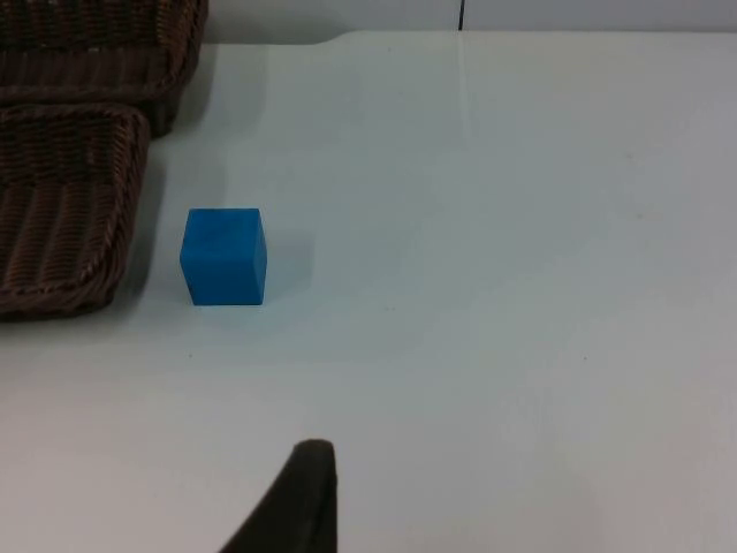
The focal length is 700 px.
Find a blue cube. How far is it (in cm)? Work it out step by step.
Position in the image: (223, 247)
Edge pixels: (223, 209), (223, 304)
Span in pixels = 304 - 209 = 95 px
Actual span: about 6.7 cm
Depth = focal length * actual span / span in pixels = 700 * 6.7 / 95 = 49.4 cm
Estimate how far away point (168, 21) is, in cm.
67.4
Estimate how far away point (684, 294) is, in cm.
50.4
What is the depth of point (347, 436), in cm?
43.3
